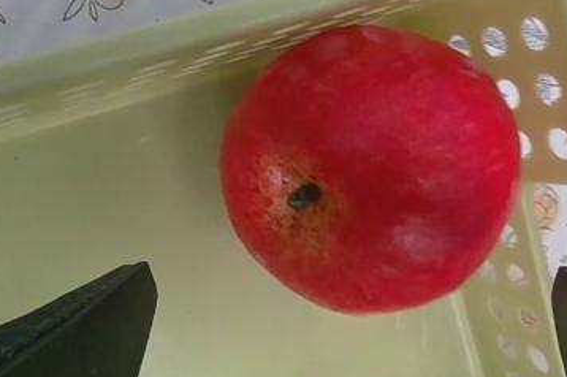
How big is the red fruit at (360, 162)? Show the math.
Real size ≈ 7.0 cm
Endpoints: (245, 93), (495, 243)
Size in pixels = √((495 - 245)² + (243 - 93)²) = 292 px
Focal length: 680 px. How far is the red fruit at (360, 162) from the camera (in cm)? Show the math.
Distance = focal length × real size / size in pixels = 680 × 7.0 / 292 = 16.3 cm
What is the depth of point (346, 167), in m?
0.153
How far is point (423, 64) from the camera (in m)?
0.156
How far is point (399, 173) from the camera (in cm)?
15.1
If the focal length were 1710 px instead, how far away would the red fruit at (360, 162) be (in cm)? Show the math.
Distance = focal length × real size / size in pixels = 1710 × 7.0 / 292 = 41.0 cm
